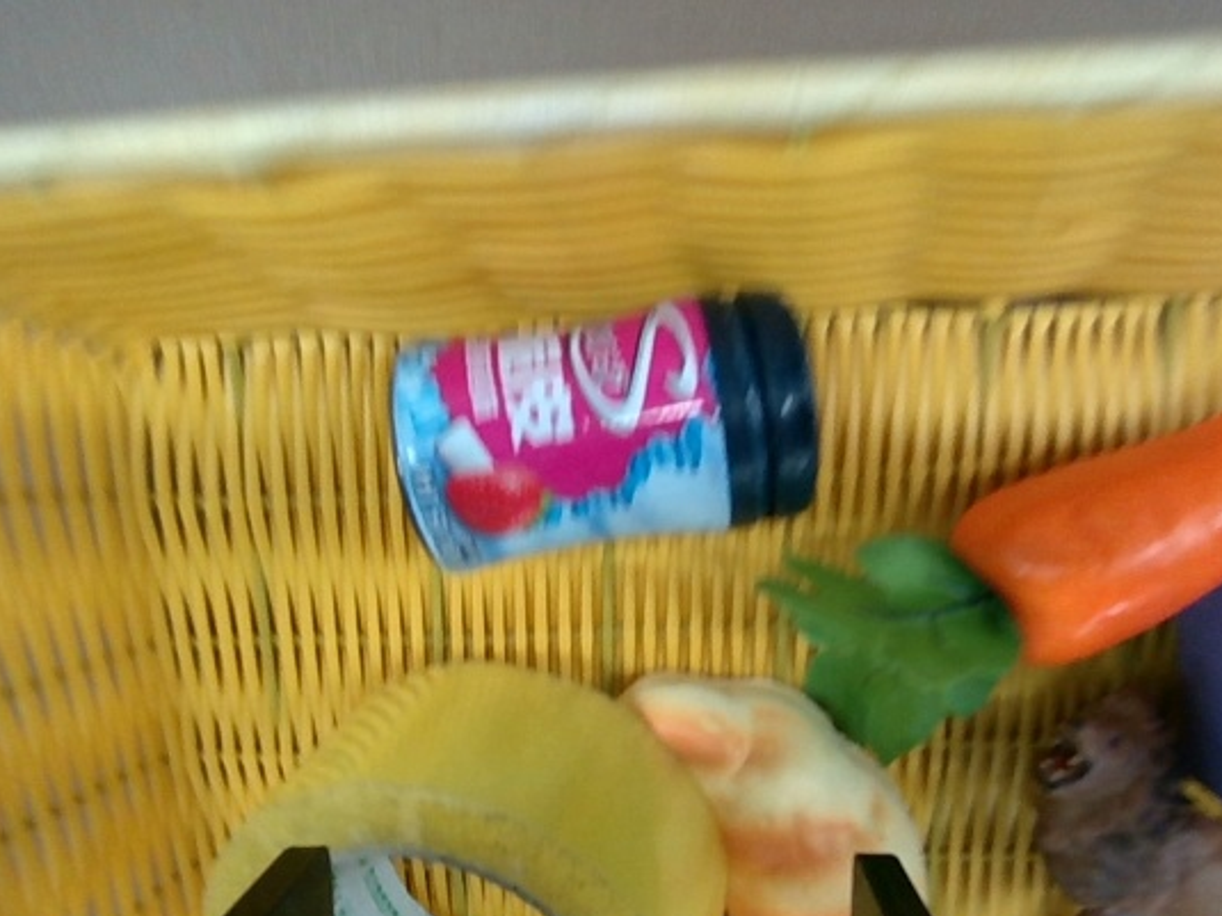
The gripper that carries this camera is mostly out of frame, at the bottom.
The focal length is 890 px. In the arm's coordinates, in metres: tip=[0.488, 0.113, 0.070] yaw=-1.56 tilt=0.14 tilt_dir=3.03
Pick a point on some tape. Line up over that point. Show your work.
Tape: at (492, 846)
Going straight down, the gripper lands at: (603, 846)
Error right in the picture ~ -0.021 m
Error up in the picture ~ 0.003 m
Picture right, in the arm's axes = (cos(yaw), sin(yaw)) = (cos(-1.56), sin(-1.56)) = (0.011, -1.000)
Picture up, in the arm's axes = (-sin(yaw), cos(yaw)) = (1.000, 0.011)
Move = error right * picture right + error up * picture up = -0.021 * (0.011, -1.000) + 0.003 * (1.000, 0.011) = (0.003, 0.021) m
Goal = tip + move = (0.488, 0.113) + (0.003, 0.021) = (0.491, 0.134) m
Distance to move = sqrt(0.003**2 + 0.021**2) = 0.021 m
Lined up before the move (within 0.02 m)? 0.021 >= 0.02, so no
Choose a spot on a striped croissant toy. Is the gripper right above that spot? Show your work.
Striped croissant toy: at (789, 880)
Going straight down, the gripper lands at: (603, 846)
Error right in the picture ~ 0.040 m
Error up in the picture ~ -0.026 m
Picture right, in the arm's axes = (cos(yaw), sin(yaw)) = (cos(-1.56), sin(-1.56)) = (0.011, -1.000)
Picture up, in the arm's axes = (-sin(yaw), cos(yaw)) = (1.000, 0.011)
Move = error right * picture right + error up * picture up = 0.040 * (0.011, -1.000) + (-0.026) * (1.000, 0.011) = (-0.026, -0.040) m
Goal = tip + move = (0.488, 0.113) + (-0.026, -0.040) = (0.462, 0.073) m
Distance to move = sqrt((-0.026)**2 + (-0.040)**2) = 0.048 m
Lined up (within 0.02 m)? 0.048 >= 0.02, so no
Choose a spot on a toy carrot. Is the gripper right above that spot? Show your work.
Toy carrot: at (1177, 526)
Going straight down, the gripper lands at: (603, 846)
Error right in the picture ~ 0.117 m
Error up in the picture ~ 0.058 m
Picture right, in the arm's axes = (cos(yaw), sin(yaw)) = (cos(-1.56), sin(-1.56)) = (0.011, -1.000)
Picture up, in the arm's axes = (-sin(yaw), cos(yaw)) = (1.000, 0.011)
Move = error right * picture right + error up * picture up = 0.117 * (0.011, -1.000) + 0.058 * (1.000, 0.011) = (0.059, -0.116) m
Goal = tip + move = (0.488, 0.113) + (0.059, -0.116) = (0.547, -0.003) m
Distance to move = sqrt(0.059**2 + (-0.116)**2) = 0.130 m
Lined up (within 0.02 m)? 0.130 >= 0.02, so no
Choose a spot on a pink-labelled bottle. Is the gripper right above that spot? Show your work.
Pink-labelled bottle: at (608, 435)
Going straight down, the gripper lands at: (603, 846)
Error right in the picture ~ 0.002 m
Error up in the picture ~ 0.079 m
Picture right, in the arm's axes = (cos(yaw), sin(yaw)) = (cos(-1.56), sin(-1.56)) = (0.011, -1.000)
Picture up, in the arm's axes = (-sin(yaw), cos(yaw)) = (1.000, 0.011)
Move = error right * picture right + error up * picture up = 0.002 * (0.011, -1.000) + 0.079 * (1.000, 0.011) = (0.079, -0.001) m
Goal = tip + move = (0.488, 0.113) + (0.079, -0.001) = (0.567, 0.112) m
Distance to move = sqrt(0.079**2 + (-0.001)**2) = 0.079 m
Lined up (within 0.02 m)? 0.079 >= 0.02, so no
